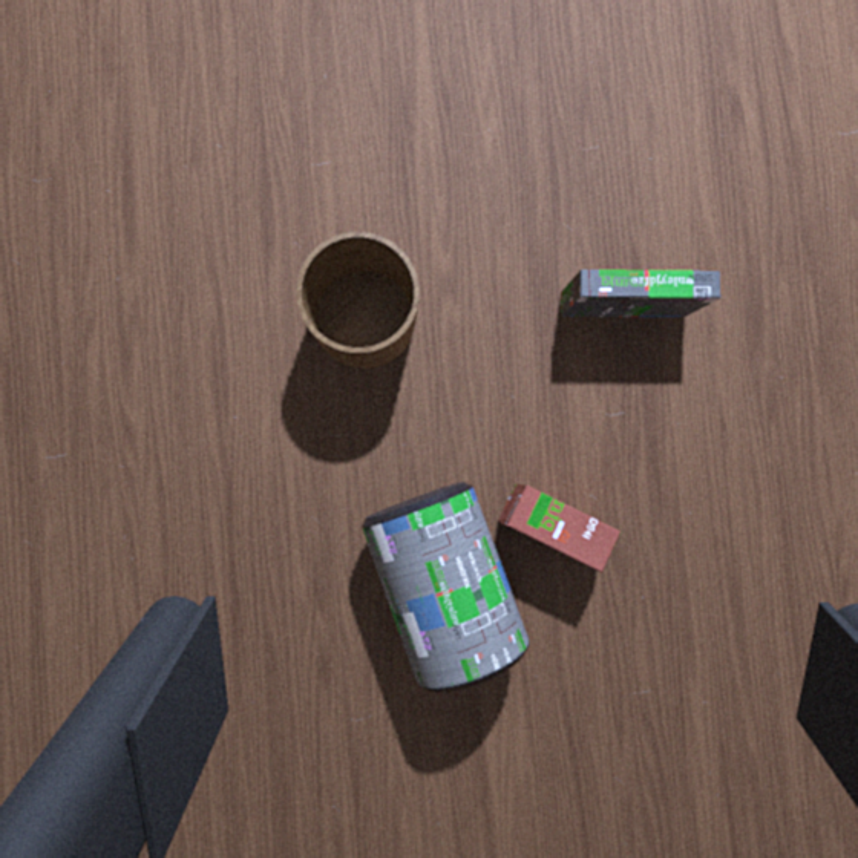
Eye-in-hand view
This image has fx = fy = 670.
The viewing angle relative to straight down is 4°.
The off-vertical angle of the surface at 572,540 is 90°.
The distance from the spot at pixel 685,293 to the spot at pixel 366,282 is 0.209 m.
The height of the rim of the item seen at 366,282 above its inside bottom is 0.066 m.
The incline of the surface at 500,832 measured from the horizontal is 0°.
